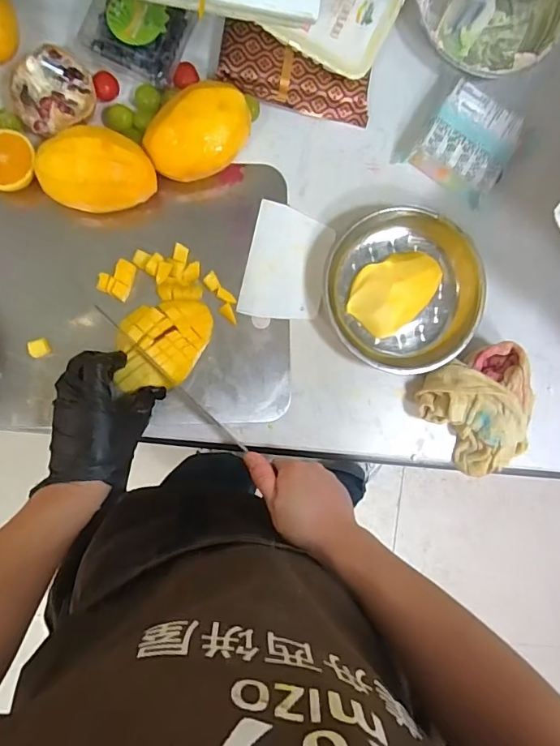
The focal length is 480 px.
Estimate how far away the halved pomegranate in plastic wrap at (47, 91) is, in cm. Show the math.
Opposite edges: (37, 47), (85, 121)
Physical span ≈ 9.2 cm
Apparent span = √((85 - 37)² + (121 - 47)²) = 88 px
Depth = focal length · physical span / apparent span = 480 · 9.2 / 88 = 50.2 cm
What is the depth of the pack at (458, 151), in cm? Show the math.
Opposite edges: (497, 102), (438, 184)
Physical span ≈ 11.9 cm
Apparent span = √((497 - 438)² + (184 - 102)²) = 101 px
Depth = focal length · physical span / apparent span = 480 · 11.9 / 101 = 56.6 cm
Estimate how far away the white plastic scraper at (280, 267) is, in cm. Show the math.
Opposite edges: (288, 205), (262, 318)
Physical span ≈ 13.5 cm
Apparent span = √((288 - 262)² + (318 - 205)²) = 116 px
Depth = focal length · physical span / apparent span = 480 · 13.5 / 116 = 55.9 cm
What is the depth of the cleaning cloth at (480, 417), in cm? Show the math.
Opposite edges: (419, 416), (530, 365)
Physical span ≈ 14.2 cm
Apparent span = √((530 - 419)² + (416 - 365)²) = 122 px
Depth = focal length · physical span / apparent span = 480 · 14.2 / 122 = 55.9 cm
